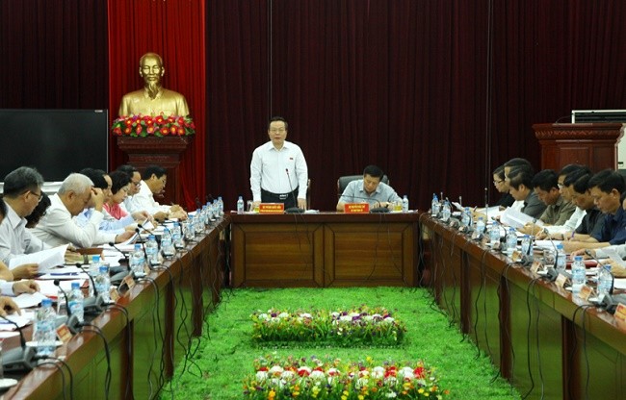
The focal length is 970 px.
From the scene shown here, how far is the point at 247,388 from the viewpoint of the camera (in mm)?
4230

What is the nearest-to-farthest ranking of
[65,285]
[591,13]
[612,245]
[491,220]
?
[65,285], [612,245], [491,220], [591,13]

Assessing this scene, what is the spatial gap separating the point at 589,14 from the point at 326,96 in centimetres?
305

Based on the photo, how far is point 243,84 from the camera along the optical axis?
10898 millimetres

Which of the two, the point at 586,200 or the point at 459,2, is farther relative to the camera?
the point at 459,2

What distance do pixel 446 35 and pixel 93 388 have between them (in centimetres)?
867

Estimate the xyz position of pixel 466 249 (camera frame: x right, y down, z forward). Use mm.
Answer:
(872, 282, 5531)

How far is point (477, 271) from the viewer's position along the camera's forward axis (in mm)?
5355

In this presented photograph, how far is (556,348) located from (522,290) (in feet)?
2.21

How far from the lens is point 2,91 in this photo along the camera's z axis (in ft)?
35.1

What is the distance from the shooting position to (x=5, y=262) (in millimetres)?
4301

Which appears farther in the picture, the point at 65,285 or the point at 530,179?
the point at 530,179

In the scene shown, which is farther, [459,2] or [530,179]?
[459,2]

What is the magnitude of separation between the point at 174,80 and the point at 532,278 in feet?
24.0

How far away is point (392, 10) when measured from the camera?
428 inches

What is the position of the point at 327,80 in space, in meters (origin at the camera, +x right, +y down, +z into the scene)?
(0.17, -1.34, 10.92)

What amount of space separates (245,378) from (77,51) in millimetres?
7094

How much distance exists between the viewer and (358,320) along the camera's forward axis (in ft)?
18.7

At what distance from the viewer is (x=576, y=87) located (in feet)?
35.7

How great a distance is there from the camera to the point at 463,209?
21.9 ft

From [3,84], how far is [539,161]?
6.02m

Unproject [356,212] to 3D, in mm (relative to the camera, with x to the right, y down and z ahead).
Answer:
(350, 104, 7785)

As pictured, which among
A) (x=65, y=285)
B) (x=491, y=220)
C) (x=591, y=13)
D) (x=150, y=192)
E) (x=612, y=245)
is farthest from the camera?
(x=591, y=13)
